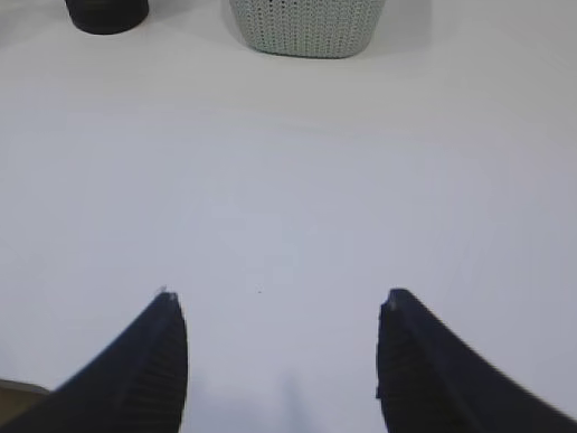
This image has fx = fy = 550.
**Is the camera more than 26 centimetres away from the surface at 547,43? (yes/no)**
yes

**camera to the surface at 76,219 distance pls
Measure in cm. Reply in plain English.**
Looking through the camera, the surface at 76,219 is about 40.3 centimetres away.

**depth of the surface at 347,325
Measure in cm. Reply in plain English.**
From the viewpoint of this photo, the surface at 347,325 is 35.6 centimetres away.

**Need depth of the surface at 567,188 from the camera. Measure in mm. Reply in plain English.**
Relative to the camera, the surface at 567,188 sits at a depth of 421 millimetres.

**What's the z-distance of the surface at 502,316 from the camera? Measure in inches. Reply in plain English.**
Looking through the camera, the surface at 502,316 is about 14.1 inches away.

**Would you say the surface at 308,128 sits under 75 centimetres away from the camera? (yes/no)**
yes

